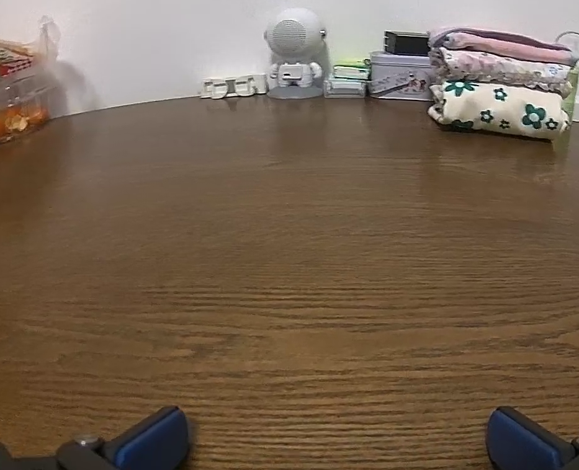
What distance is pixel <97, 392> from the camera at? Pixel <97, 392> sits about 17.4 cm away.
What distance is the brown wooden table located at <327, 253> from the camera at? About 25.7 cm from the camera.
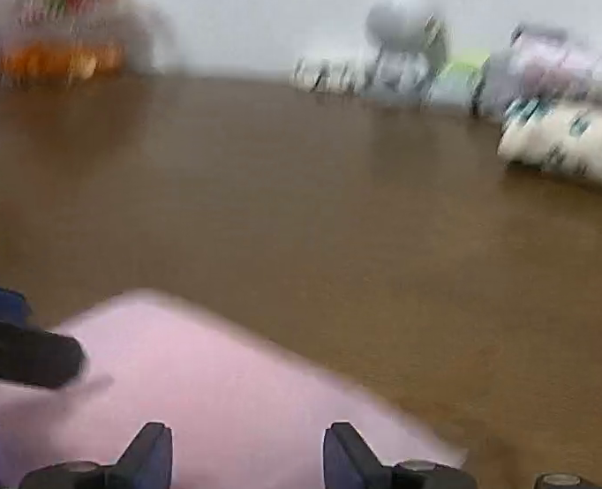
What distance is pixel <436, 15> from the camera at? Pixel <436, 15> sits about 71.4 cm away.
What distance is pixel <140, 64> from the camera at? About 97.8 cm from the camera.
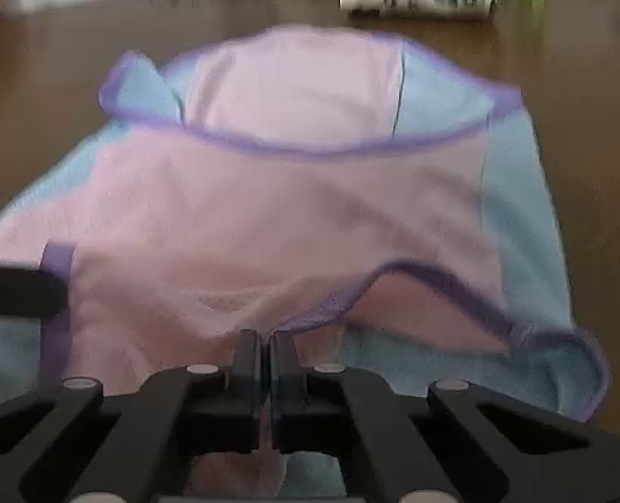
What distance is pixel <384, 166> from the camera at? Pixel <384, 166> sits about 27.9 cm away.
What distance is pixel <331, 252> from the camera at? About 23.3 cm from the camera.
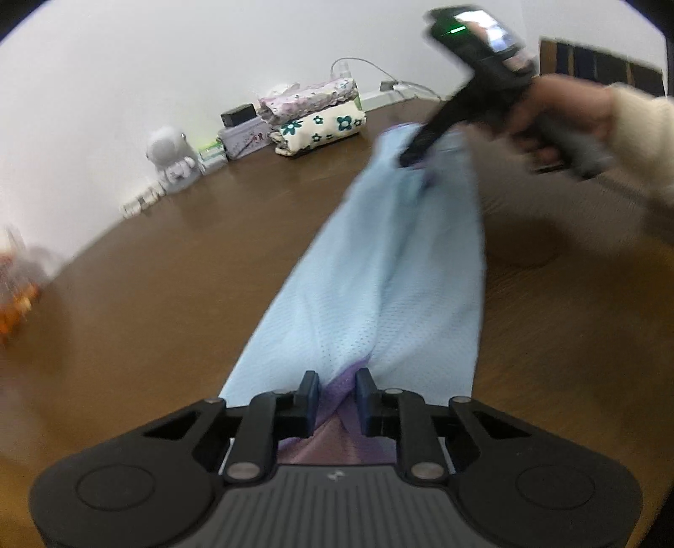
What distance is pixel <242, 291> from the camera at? Pixel <242, 291> sits about 25.3 cm away.
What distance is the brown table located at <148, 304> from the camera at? About 28.4 cm from the camera.
